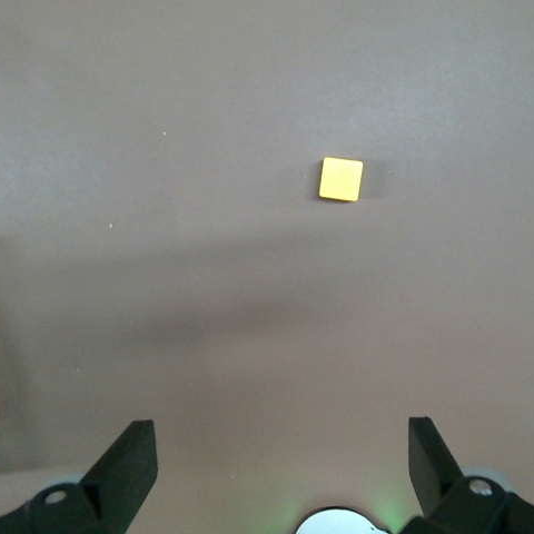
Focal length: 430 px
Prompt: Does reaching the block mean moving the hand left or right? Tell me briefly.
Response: For the block, it's right.

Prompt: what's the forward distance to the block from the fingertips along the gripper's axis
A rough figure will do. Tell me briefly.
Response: Still 416 millimetres.

